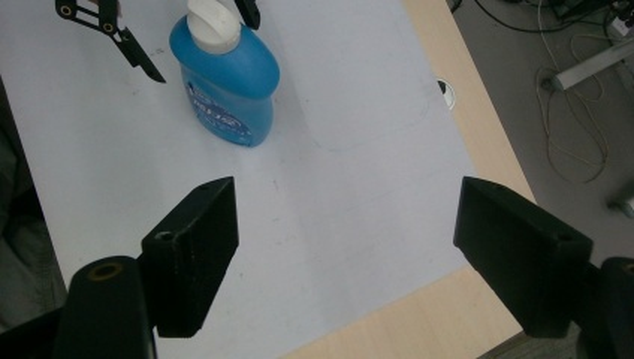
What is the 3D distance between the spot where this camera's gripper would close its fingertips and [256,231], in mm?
280

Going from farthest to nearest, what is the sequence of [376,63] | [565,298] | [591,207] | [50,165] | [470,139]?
1. [591,207]
2. [470,139]
3. [376,63]
4. [50,165]
5. [565,298]

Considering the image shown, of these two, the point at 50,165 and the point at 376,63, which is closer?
the point at 50,165

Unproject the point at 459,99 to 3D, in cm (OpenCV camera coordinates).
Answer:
(21.7, -12.0, 48.9)

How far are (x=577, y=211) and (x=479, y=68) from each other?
70.4 cm

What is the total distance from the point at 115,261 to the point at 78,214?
1.145 feet

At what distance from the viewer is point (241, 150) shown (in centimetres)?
38.8

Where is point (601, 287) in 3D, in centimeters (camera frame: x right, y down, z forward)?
(5.5, 2.1, 6.2)

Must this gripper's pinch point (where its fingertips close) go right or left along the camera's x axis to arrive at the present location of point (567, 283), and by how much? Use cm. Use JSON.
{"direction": "right", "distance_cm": 4.5}

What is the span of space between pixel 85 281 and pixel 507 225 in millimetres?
92

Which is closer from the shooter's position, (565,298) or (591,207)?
(565,298)

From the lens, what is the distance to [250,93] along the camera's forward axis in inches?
9.74

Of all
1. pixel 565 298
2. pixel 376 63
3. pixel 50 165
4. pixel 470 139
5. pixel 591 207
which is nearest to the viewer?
pixel 565 298

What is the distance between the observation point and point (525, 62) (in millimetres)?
1383

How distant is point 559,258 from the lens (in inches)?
2.64

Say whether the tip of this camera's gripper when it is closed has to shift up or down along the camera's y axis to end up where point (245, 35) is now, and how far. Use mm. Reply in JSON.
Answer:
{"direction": "up", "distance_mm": 110}

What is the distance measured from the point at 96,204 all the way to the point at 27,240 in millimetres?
206

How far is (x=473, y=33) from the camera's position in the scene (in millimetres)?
1356

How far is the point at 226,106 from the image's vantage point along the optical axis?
27.6 cm

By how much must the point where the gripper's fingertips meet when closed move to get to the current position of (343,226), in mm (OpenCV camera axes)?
(24, 51, 285)

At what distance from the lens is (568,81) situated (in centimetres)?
131.1

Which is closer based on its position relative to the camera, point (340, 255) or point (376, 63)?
point (340, 255)

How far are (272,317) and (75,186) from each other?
257 mm

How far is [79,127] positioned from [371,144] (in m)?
0.340

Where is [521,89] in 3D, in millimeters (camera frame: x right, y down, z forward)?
(859, -378, 1353)

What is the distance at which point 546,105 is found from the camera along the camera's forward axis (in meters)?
1.363

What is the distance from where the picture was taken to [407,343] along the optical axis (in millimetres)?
405
